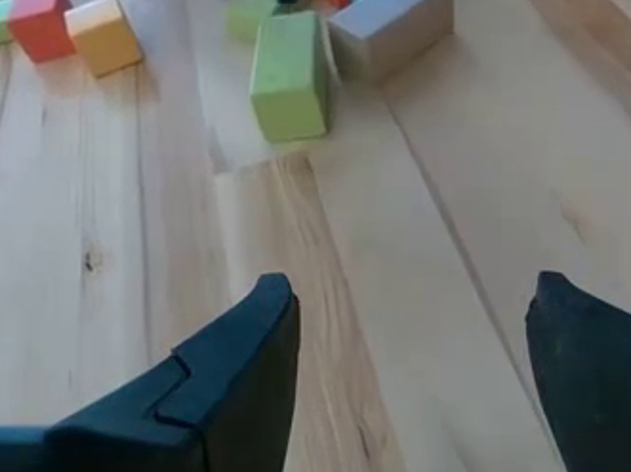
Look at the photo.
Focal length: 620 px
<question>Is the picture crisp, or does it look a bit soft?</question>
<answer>It looks a bit soft, with little fine detail.</answer>
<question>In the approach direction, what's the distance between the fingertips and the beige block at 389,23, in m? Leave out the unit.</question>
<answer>0.214</answer>
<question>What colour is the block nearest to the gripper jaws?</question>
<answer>Light green</answer>
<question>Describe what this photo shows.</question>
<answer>Several painted blocks sit on a wooden surface near the top of the photo. Two gripper jaws reach in from the bottom, with nothing held between them.</answer>
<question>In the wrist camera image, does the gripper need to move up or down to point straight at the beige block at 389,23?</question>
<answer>up</answer>
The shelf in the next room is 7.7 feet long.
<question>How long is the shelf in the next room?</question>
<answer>The shelf in the next room is 7.7 feet long.</answer>
